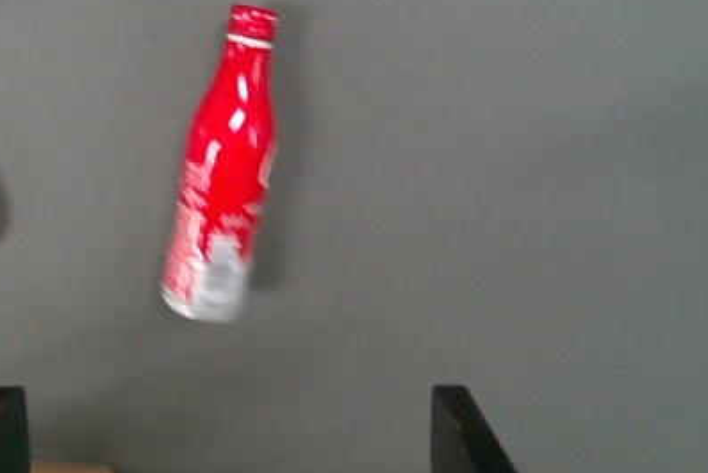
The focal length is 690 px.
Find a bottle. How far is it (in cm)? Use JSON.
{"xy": [230, 149], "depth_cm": 39.3}
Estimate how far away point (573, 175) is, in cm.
44.4
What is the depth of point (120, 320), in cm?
47.1
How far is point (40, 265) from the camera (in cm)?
46.3
